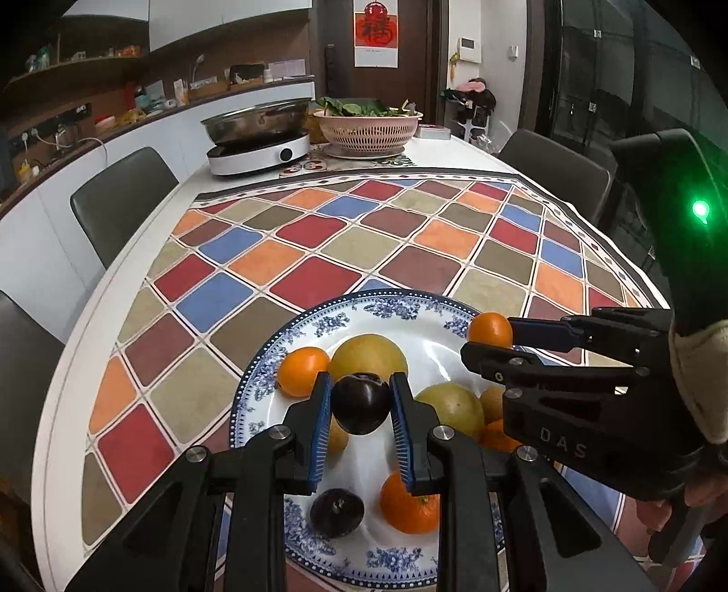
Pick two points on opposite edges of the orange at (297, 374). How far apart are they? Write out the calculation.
True size ≈ 3.6 cm
Opposite edges: (285, 393), (316, 347)
Apparent size = √((316 − 285)² + (393 − 347)²) = 55 px
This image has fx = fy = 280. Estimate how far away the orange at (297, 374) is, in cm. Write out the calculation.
Depth = focal length × true size ÷ apparent size = 280 × 3.6 ÷ 55 = 18.3 cm
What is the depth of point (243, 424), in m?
0.158
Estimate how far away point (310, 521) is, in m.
0.113
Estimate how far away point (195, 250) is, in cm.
32.3
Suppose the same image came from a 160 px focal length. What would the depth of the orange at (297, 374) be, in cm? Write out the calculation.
Depth = focal length × true size ÷ apparent size = 160 × 3.6 ÷ 55 = 10.5 cm
